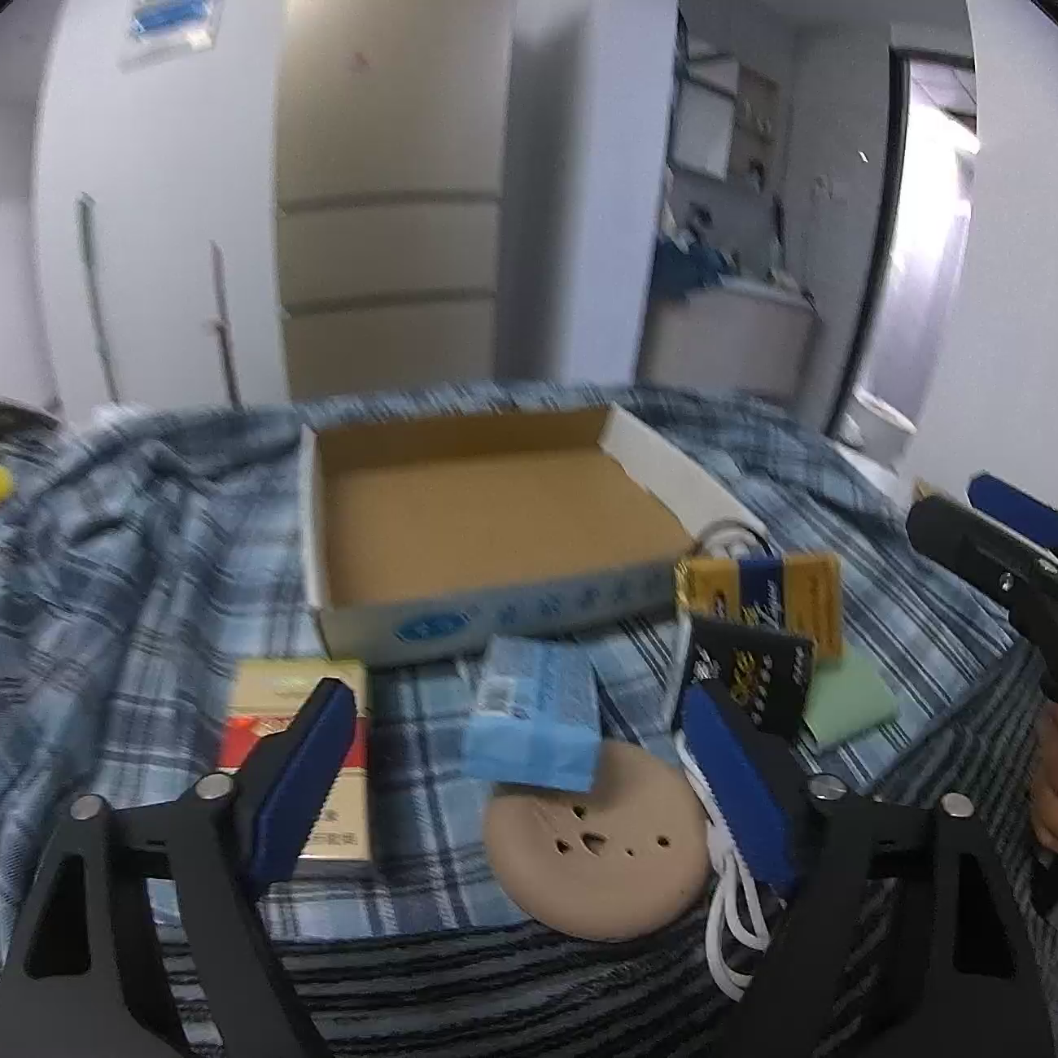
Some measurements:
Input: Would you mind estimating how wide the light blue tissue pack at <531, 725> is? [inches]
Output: 1.6 inches
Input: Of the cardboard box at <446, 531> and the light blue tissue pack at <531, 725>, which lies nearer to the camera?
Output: the light blue tissue pack
